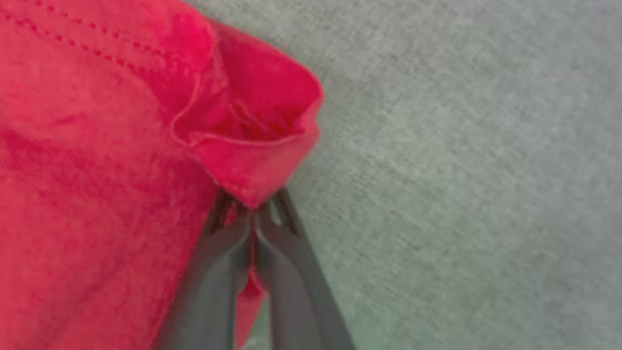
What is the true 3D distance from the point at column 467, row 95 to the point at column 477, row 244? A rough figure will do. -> 0.04 m
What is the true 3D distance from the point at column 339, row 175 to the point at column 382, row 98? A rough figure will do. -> 0.02 m
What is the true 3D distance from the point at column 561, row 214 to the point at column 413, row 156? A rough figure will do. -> 0.05 m
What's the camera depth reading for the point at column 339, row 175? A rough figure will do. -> 0.10 m
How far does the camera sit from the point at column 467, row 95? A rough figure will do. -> 0.11 m
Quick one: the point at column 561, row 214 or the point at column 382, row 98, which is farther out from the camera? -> the point at column 561, row 214
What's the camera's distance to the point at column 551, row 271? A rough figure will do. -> 0.13 m
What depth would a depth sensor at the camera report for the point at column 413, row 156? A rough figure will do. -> 0.11 m
